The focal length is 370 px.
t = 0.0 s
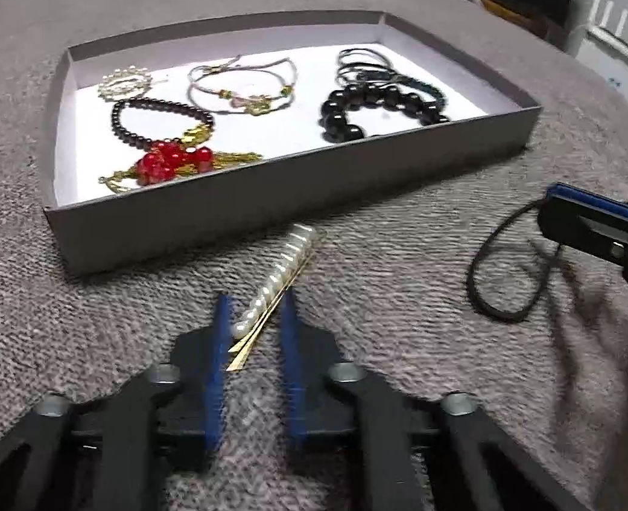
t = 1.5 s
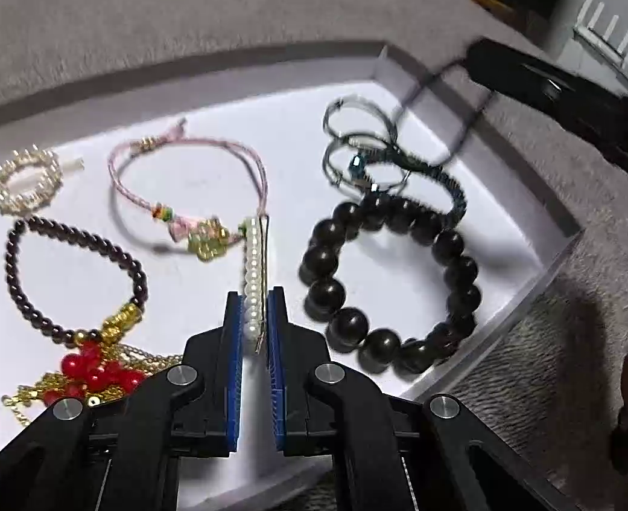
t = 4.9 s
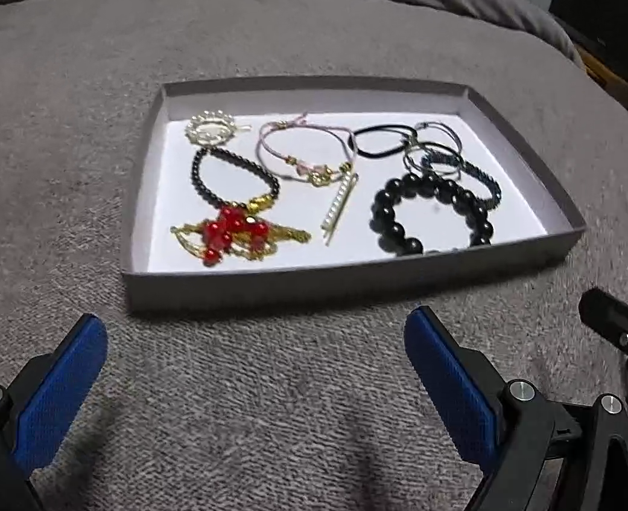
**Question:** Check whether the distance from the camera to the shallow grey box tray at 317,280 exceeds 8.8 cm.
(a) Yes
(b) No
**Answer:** (a)

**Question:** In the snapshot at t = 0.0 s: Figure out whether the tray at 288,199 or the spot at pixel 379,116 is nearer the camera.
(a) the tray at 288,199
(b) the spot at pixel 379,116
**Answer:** (a)

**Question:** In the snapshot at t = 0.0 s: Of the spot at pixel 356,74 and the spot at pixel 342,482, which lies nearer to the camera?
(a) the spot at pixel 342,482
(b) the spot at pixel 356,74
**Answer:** (a)

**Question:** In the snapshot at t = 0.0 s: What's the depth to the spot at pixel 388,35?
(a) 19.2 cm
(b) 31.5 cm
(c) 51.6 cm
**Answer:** (b)

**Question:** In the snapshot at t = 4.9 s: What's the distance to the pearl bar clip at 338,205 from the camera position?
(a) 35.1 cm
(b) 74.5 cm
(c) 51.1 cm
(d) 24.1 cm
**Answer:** (d)

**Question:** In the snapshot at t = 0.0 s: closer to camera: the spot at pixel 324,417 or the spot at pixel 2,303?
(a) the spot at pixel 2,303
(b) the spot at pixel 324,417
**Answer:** (b)

